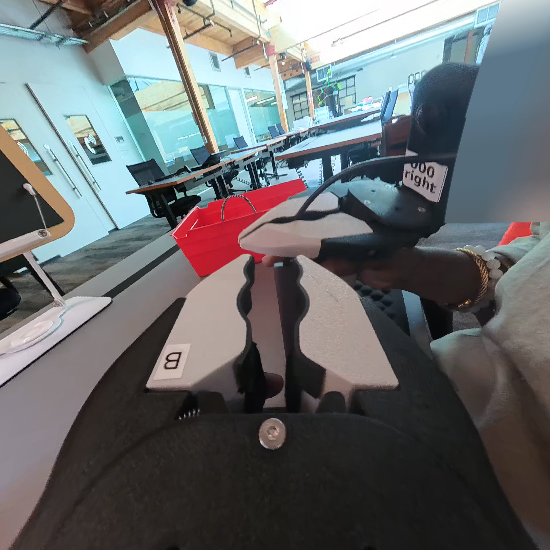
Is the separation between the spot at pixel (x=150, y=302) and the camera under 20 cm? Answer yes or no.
No.
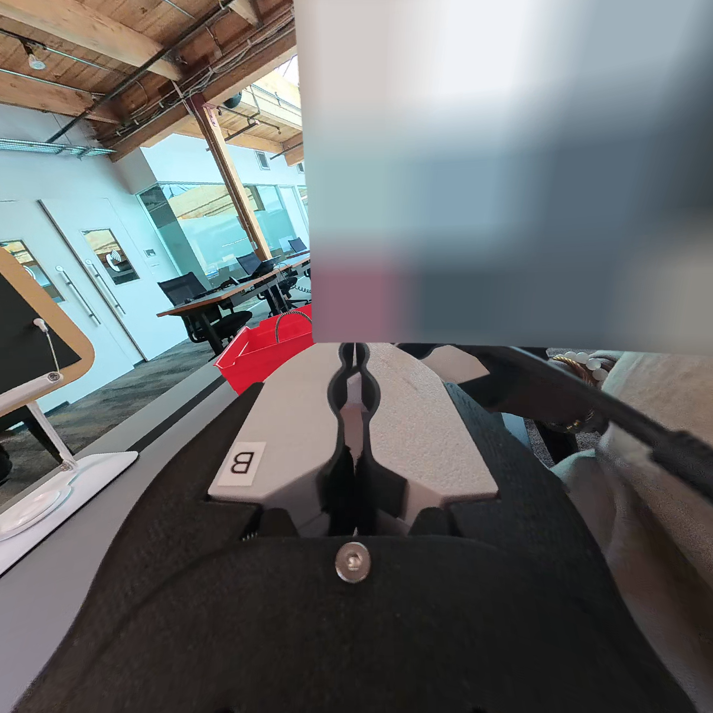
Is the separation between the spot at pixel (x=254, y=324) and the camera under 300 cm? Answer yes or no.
No.
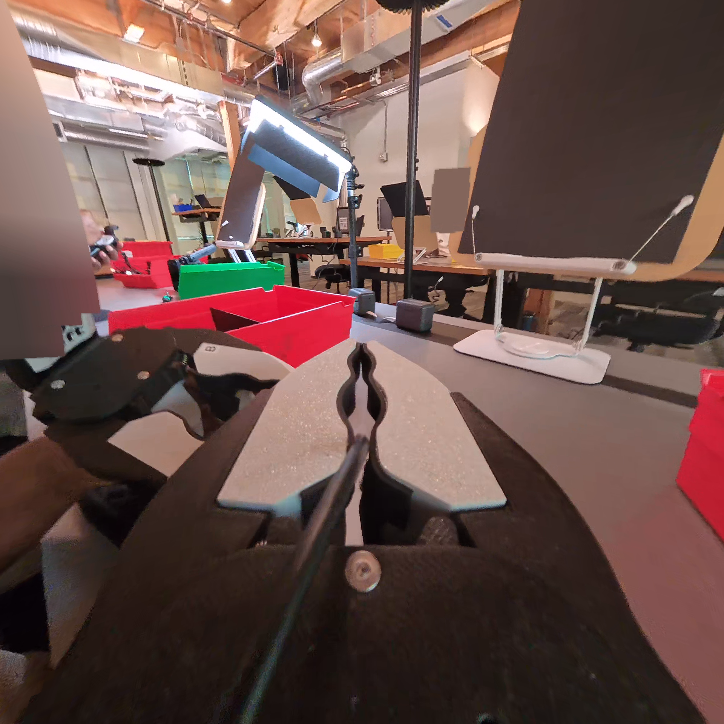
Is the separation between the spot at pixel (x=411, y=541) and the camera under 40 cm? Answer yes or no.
Yes.
